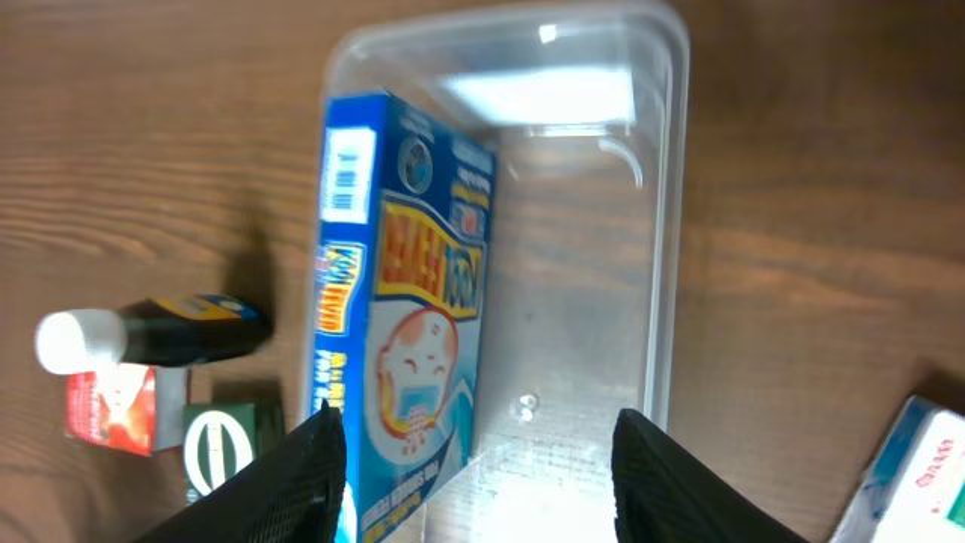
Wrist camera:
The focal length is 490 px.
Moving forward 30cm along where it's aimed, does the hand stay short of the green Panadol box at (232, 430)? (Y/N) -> N
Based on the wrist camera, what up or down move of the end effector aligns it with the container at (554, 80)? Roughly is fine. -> Move 6cm up.
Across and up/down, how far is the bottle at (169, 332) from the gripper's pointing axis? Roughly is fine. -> Aligning the claw with the bottle at (169, 332) in gripper coordinates takes 16cm to the left and 7cm down.
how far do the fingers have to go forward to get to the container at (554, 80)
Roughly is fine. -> The container at (554, 80) is 14cm ahead.
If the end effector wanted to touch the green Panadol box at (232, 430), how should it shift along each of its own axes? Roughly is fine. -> It's 15cm to the left, 14cm down and 16cm forward in the gripper's frame.
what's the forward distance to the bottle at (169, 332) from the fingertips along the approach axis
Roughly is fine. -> About 15cm along the axis.
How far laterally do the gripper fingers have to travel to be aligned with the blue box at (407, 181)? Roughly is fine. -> Should be 3cm to the left.
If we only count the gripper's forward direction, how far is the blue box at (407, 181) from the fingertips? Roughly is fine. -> Estimated 11cm.
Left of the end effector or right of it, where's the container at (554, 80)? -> Easy: right.
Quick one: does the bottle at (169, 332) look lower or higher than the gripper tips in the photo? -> In the photo, the bottle at (169, 332) appears higher than the gripper tips.
